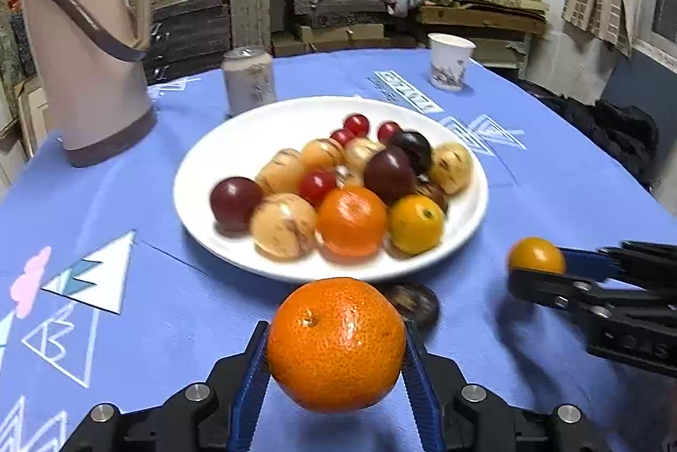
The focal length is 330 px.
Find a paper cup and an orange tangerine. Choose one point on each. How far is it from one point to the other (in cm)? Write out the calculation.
Paper cup: at (449, 60), depth ≈ 43.5 cm
Orange tangerine: at (336, 345), depth ≈ 9.4 cm
Gap in the image plane ≈ 35.6 cm
Depth gap = 43.5 − 9.4 = 34.1 cm
Straight-line distance = √(gap in the image plane² + depth gap²) = √(35.6² + 34.1²) = 49.3 cm
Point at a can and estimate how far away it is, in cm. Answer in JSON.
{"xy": [248, 79], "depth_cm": 35.5}
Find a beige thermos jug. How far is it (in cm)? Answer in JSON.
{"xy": [86, 39], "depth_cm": 25.1}
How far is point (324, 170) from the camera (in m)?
0.248
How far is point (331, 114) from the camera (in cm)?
35.2
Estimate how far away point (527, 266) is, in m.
0.167
